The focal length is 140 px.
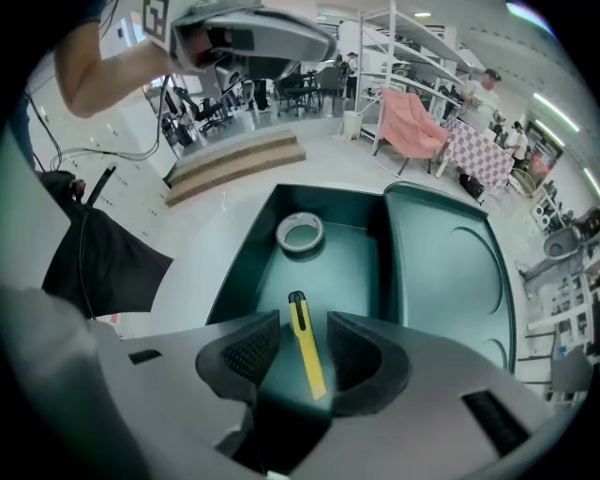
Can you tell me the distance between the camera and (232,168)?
6.513 feet

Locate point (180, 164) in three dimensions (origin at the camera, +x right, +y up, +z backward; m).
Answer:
(-2.442, 1.564, -2.103)

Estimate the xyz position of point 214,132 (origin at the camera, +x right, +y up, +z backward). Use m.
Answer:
(-2.086, 2.601, -2.531)

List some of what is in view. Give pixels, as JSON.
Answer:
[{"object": "yellow utility knife", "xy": [307, 357]}]

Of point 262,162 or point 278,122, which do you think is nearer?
point 262,162

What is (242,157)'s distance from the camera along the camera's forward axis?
213.1 centimetres

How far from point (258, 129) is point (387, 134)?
226.6cm

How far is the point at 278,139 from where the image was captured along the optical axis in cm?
213.2

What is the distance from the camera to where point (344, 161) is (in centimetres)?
208.8

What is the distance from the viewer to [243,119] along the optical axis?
9.171 feet

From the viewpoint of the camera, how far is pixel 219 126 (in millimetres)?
2749

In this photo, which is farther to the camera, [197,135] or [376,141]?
[197,135]

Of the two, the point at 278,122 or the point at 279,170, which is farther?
the point at 278,122

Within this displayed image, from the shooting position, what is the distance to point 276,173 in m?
2.00

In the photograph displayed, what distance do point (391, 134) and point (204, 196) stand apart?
9.788 ft

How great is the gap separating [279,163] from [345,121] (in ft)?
5.92

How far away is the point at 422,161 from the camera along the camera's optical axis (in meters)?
2.04

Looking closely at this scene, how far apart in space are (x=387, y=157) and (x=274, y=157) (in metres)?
2.01
